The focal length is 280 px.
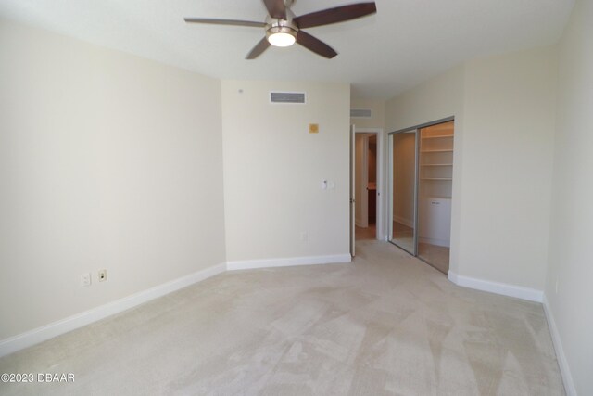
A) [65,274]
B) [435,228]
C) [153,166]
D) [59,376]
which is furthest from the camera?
[435,228]

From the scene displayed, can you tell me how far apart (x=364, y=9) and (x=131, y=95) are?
2.39 meters

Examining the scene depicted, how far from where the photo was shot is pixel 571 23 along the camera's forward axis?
2.20 m

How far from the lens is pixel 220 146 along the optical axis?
3.80 metres

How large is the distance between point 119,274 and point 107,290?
0.18m

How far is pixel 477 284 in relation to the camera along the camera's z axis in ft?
10.6

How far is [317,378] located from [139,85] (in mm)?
3112

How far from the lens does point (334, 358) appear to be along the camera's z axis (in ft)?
6.77

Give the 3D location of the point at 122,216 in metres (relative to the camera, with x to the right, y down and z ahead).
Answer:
(-1.75, 0.19, 2.85)

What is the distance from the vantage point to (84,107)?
8.32ft

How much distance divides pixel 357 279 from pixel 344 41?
2659 mm

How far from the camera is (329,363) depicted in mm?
2018

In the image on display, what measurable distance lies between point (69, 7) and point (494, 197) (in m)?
4.13

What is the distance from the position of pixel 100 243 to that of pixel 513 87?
4.38 m

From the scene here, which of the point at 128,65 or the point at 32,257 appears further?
the point at 128,65

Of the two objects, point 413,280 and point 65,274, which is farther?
point 413,280

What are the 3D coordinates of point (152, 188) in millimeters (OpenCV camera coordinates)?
(-1571, -101, 3086)

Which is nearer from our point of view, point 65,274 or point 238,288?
point 65,274

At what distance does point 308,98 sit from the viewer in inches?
153

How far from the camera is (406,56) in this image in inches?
118

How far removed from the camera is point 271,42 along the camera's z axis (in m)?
1.99

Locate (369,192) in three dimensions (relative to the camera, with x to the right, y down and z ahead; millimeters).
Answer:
(1736, -133, 6754)

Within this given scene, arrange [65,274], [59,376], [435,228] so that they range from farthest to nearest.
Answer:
[435,228], [65,274], [59,376]
